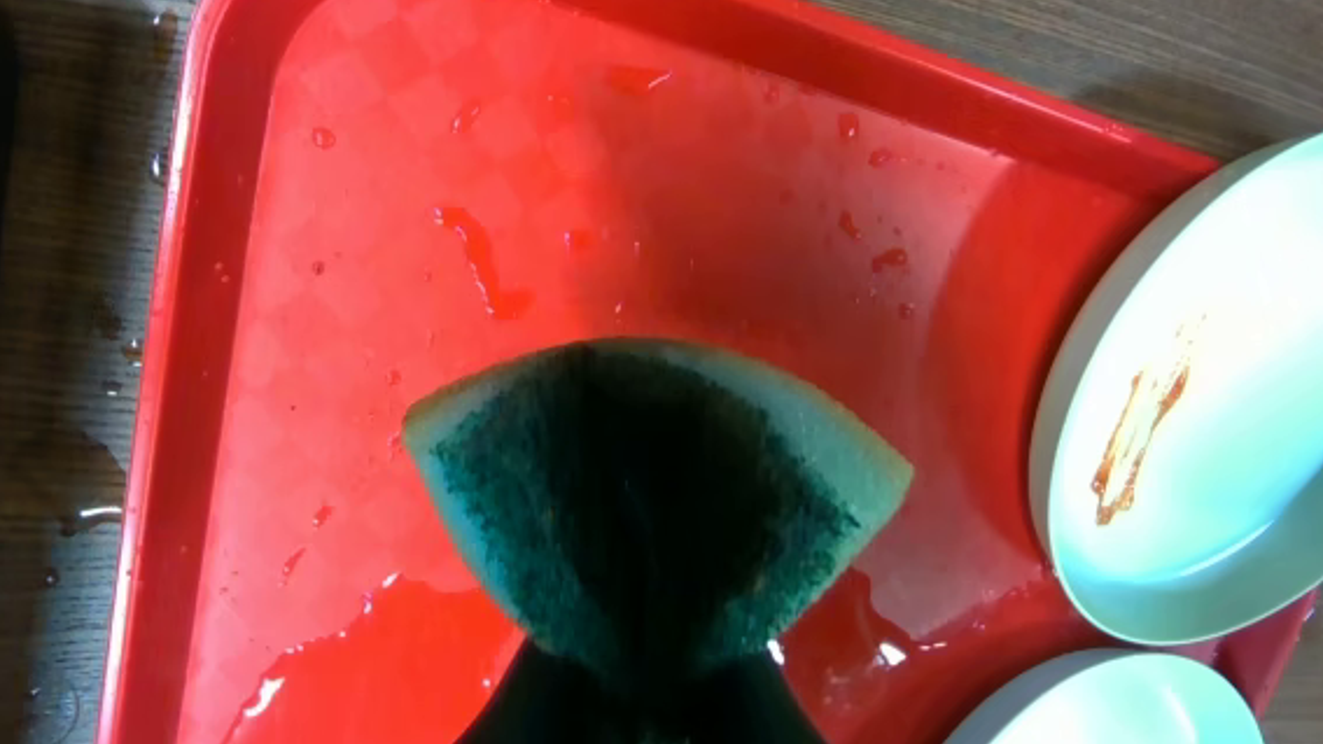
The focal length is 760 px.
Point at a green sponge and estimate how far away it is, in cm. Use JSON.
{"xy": [666, 490], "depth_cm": 6.4}
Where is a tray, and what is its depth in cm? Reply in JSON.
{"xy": [537, 143], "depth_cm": 17.4}
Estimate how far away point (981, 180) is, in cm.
21.5
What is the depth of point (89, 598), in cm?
17.0
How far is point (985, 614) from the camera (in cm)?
26.1
